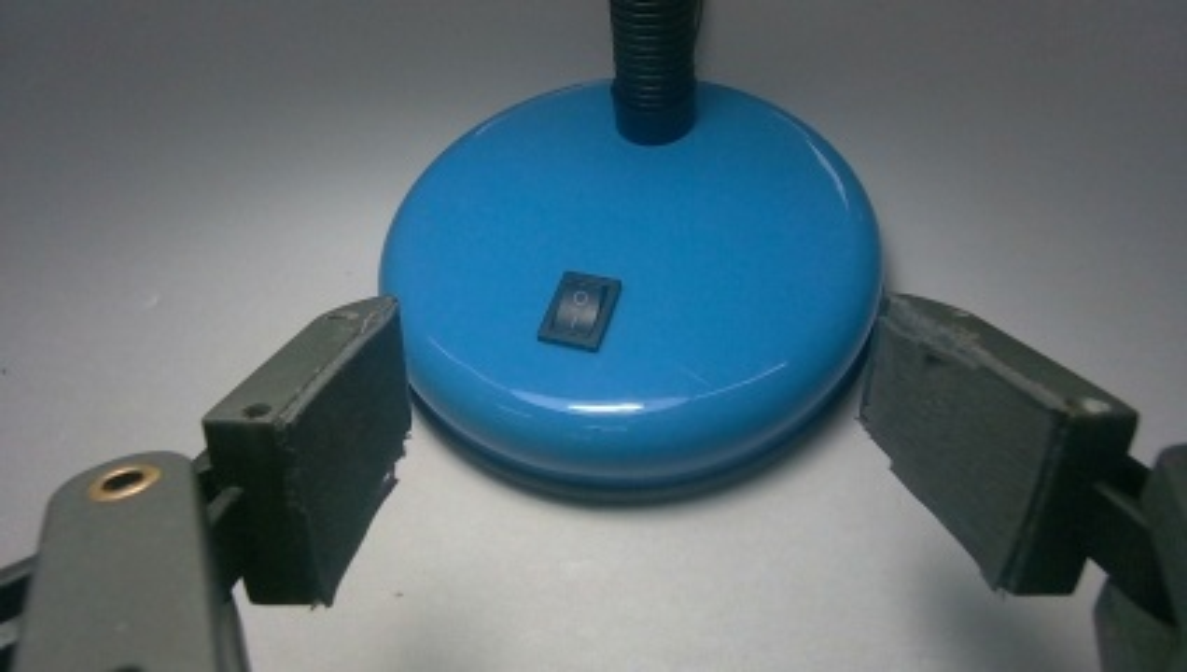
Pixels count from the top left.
I'm wondering whether the black rocker switch at (575, 323) is less wide than 1 in.
Answer: Yes.
Tell me the distance between the camera and the black rocker switch at (575, 323). In inches, please. Leave out the unit.
Answer: 5.7
